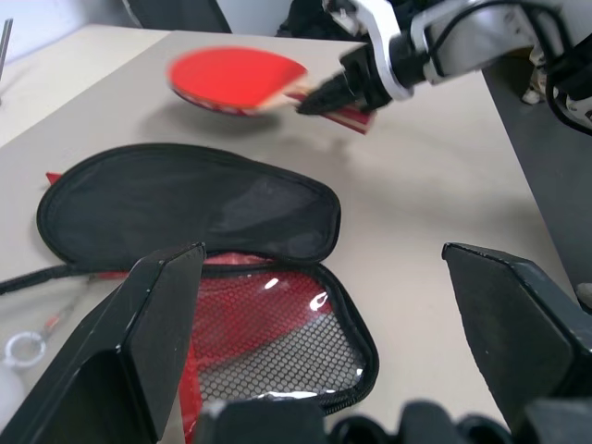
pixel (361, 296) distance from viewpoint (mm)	279
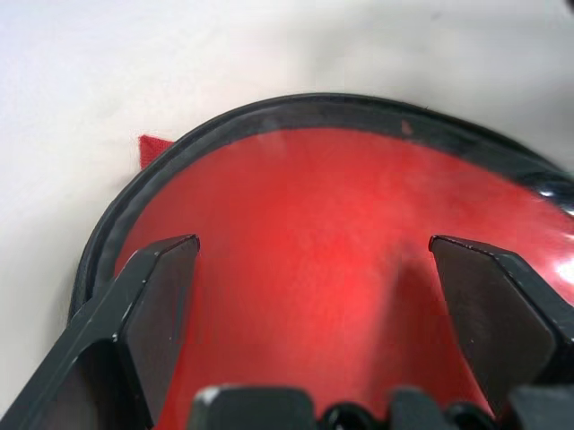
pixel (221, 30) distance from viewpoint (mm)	213
